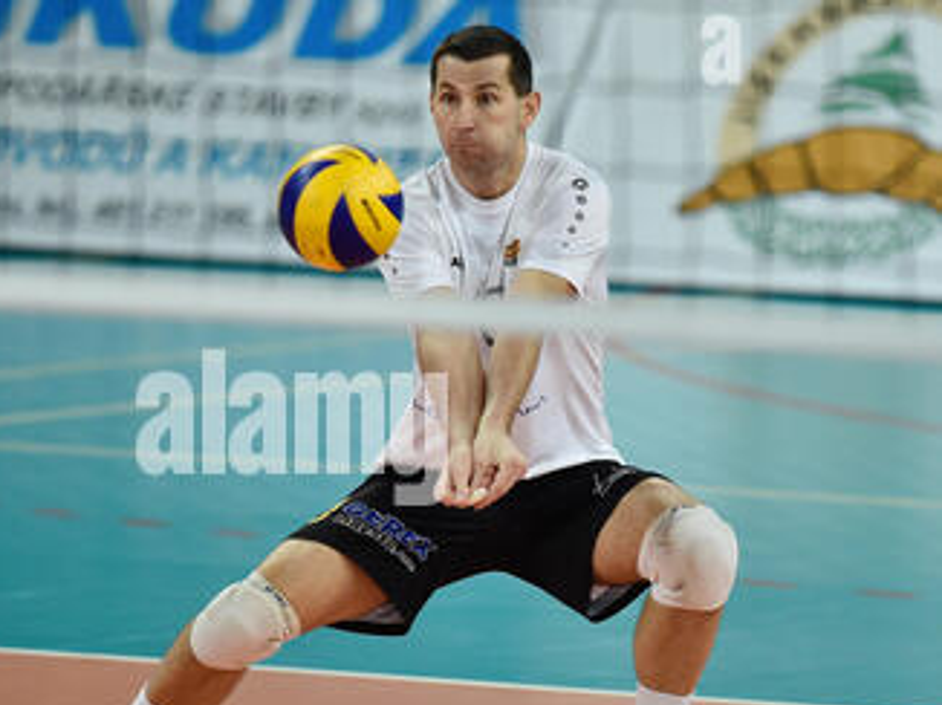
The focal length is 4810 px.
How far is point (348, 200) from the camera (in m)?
9.93
